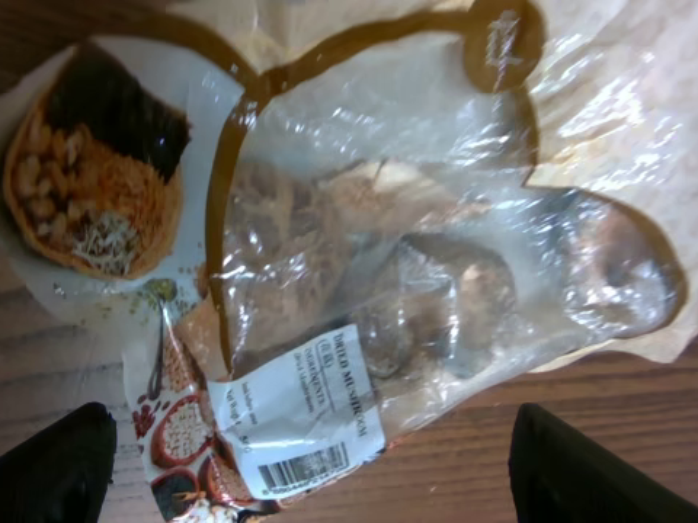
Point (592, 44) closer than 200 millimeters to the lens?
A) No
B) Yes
B

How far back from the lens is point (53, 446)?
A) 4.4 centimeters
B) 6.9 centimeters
B

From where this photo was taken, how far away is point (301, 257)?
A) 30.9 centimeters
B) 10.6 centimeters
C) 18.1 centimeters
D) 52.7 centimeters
B

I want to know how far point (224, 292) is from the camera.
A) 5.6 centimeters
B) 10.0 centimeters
B

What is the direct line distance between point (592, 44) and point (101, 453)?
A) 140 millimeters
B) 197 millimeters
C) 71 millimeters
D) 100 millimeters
A

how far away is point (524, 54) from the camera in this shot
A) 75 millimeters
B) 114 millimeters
B

